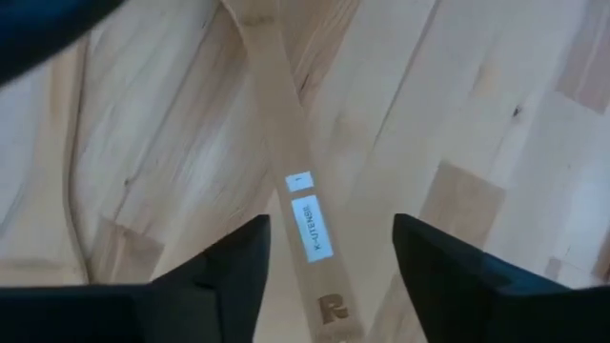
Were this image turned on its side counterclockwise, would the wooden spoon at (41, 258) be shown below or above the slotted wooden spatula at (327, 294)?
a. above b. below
b. below
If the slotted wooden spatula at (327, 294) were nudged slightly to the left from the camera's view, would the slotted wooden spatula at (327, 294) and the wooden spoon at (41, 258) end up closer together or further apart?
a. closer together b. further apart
a. closer together
